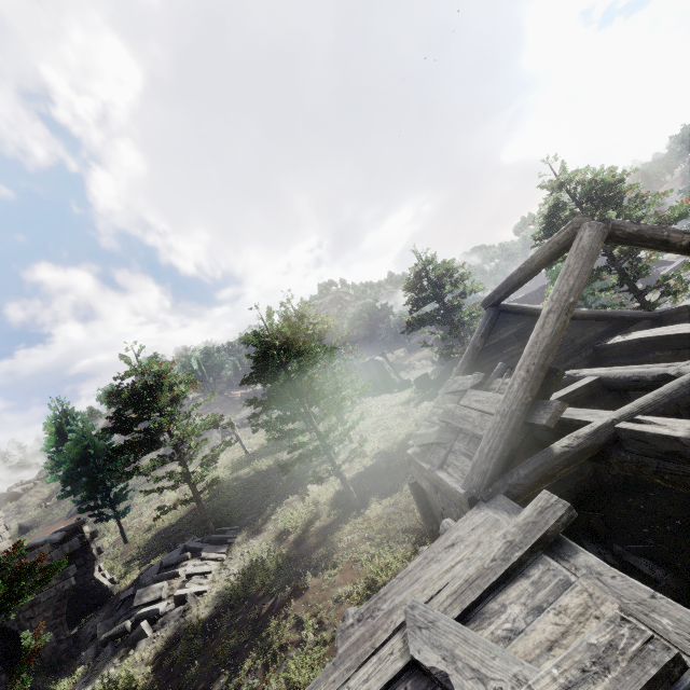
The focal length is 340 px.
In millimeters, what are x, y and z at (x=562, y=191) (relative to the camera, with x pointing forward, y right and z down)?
(17938, 11295, -7988)

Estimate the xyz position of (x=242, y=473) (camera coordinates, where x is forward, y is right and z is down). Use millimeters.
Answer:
(28453, -8491, 10625)

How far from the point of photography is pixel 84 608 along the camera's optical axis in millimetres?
17281

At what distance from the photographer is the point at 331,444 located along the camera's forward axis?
1531 centimetres

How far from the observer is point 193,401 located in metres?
78.8

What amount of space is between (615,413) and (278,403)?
38.9 feet

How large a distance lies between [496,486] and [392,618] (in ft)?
7.57

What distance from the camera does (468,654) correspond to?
2.96 metres

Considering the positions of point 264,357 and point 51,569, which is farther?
point 264,357

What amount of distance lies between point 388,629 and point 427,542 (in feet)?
26.8

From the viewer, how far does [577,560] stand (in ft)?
10.8

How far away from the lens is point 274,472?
26000 millimetres

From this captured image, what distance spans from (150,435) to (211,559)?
7.87 metres

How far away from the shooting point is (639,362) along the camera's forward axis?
9.03 meters

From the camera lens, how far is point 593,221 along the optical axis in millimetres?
6043

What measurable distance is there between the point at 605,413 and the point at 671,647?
14.3 feet

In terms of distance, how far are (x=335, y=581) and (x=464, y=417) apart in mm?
7469

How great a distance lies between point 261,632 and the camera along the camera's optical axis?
1048 centimetres

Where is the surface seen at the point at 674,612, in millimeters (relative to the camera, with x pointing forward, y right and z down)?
(2426, 2316, 1884)

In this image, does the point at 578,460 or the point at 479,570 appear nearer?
the point at 479,570

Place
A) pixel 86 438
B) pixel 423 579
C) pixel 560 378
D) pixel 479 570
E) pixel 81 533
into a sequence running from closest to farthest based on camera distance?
pixel 479 570
pixel 423 579
pixel 560 378
pixel 81 533
pixel 86 438

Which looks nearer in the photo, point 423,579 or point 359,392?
point 423,579

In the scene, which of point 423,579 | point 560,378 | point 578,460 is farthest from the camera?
point 560,378
